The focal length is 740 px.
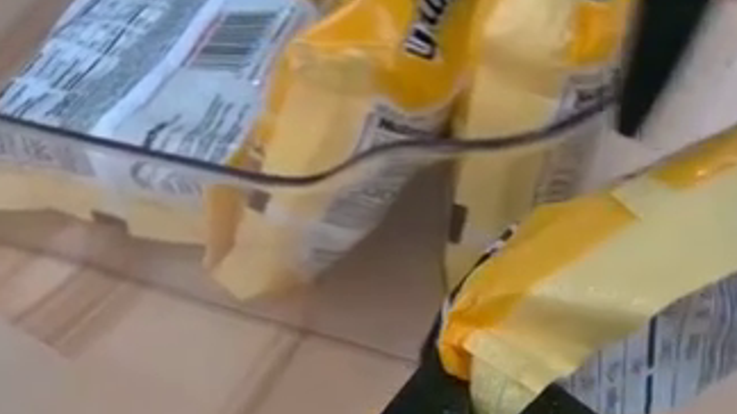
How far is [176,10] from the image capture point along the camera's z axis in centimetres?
28.1

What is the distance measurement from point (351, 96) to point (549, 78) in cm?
4.0

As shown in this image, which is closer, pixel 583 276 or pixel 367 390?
pixel 583 276

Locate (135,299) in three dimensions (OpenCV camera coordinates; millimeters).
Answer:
(-74, 30, 244)

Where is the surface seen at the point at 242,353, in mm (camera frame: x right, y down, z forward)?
(-38, 44, 227)

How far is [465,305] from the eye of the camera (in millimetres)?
94

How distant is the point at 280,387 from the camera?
8.57 inches

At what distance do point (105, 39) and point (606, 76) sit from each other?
0.638 feet

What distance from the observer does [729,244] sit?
8.7 centimetres

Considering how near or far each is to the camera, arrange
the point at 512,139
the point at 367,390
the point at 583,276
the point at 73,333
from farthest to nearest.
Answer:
the point at 73,333 → the point at 367,390 → the point at 512,139 → the point at 583,276

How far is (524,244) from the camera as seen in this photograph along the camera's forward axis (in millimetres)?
93

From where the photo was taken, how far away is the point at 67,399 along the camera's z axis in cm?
22.4

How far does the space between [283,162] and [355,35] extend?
0.040 m

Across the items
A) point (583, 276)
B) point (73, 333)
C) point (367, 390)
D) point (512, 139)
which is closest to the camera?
point (583, 276)

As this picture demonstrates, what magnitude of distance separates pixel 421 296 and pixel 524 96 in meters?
0.099

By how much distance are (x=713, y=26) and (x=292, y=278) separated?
0.633 ft

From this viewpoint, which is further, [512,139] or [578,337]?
[512,139]

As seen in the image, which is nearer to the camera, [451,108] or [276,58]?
[451,108]

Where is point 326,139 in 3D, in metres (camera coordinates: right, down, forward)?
(-0.009, -0.014, 0.167)

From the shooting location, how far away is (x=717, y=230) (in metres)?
0.088

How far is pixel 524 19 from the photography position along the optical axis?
0.136 meters

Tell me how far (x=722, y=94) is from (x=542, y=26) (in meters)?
0.163

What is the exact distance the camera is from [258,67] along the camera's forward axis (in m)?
0.251
